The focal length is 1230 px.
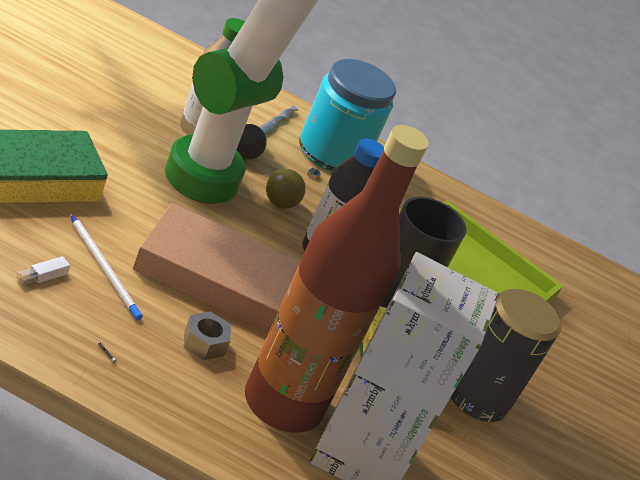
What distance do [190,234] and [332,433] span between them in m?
0.27

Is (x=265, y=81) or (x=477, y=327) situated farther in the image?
(x=265, y=81)

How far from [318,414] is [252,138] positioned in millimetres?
385

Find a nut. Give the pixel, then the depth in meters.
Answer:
(210, 329), 1.135 meters

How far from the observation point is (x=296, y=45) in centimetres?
354.7

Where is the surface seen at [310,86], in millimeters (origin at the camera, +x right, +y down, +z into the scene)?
(-26, -424, 3398)

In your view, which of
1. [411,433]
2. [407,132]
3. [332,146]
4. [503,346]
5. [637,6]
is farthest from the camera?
[637,6]

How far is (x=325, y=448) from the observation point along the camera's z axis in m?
1.05

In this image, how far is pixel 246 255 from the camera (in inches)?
47.26

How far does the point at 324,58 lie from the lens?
3546mm

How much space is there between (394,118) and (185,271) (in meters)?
2.32

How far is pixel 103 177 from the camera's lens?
3.971ft

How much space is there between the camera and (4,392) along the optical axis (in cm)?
221.0

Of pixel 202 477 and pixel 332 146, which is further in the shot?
pixel 332 146

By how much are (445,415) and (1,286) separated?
0.43 meters

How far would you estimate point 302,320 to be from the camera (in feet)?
3.32

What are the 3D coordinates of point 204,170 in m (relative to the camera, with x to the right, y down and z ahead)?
(-0.120, -0.072, 1.273)

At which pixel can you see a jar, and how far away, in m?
(346, 112), 1.362 m

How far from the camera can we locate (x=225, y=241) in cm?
120.6
